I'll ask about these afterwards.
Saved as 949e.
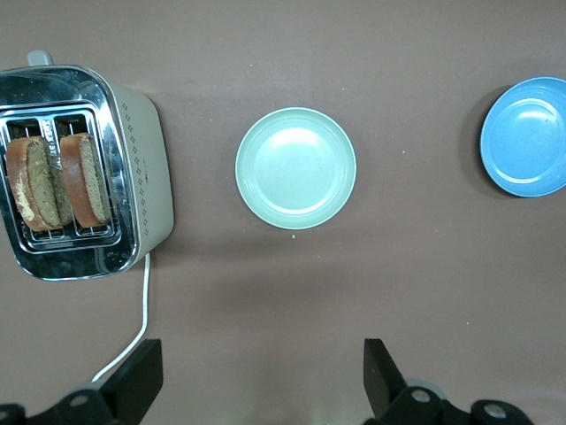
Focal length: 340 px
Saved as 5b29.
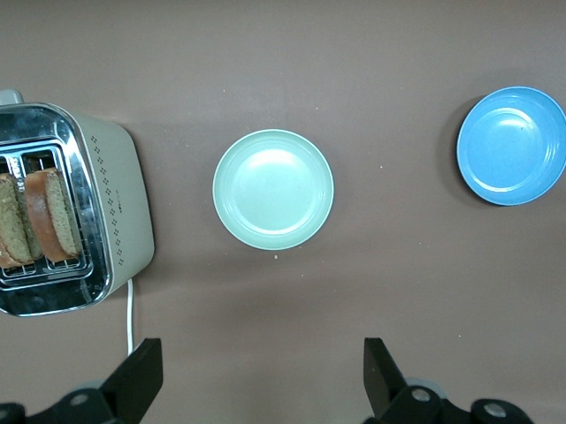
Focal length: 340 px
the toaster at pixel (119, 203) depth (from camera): 0.46m
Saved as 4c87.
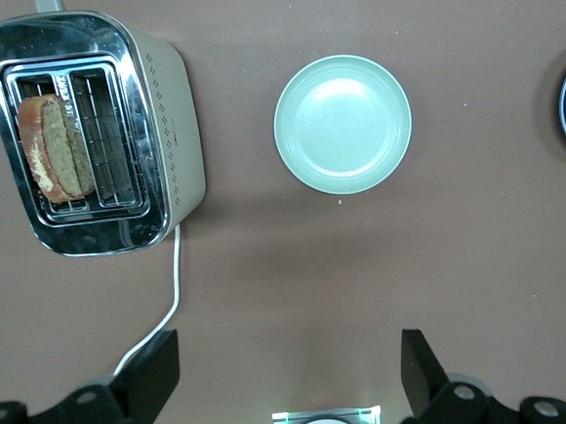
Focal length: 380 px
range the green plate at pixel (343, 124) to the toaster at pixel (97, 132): 0.32m
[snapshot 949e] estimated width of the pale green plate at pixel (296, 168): 0.20m
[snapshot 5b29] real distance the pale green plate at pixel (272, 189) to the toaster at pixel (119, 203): 0.24m
